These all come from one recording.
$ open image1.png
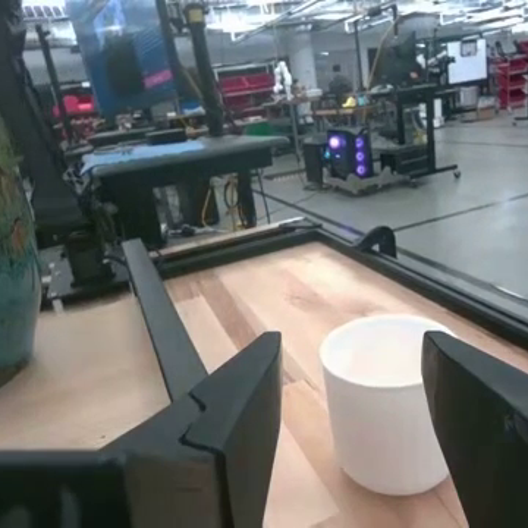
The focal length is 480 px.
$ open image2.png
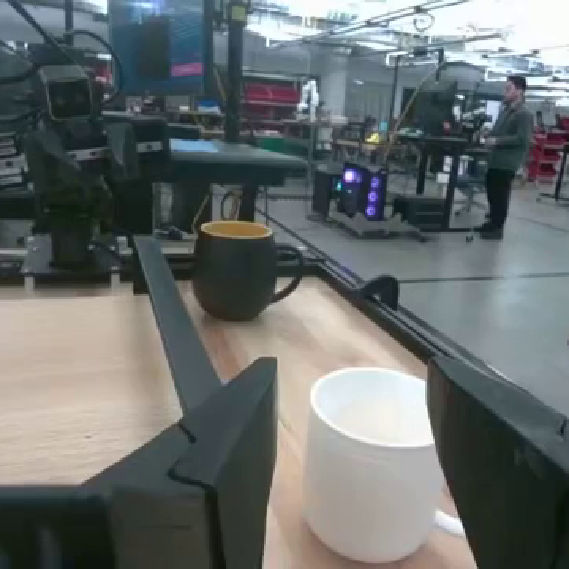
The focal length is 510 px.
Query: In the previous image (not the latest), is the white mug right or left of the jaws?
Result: right
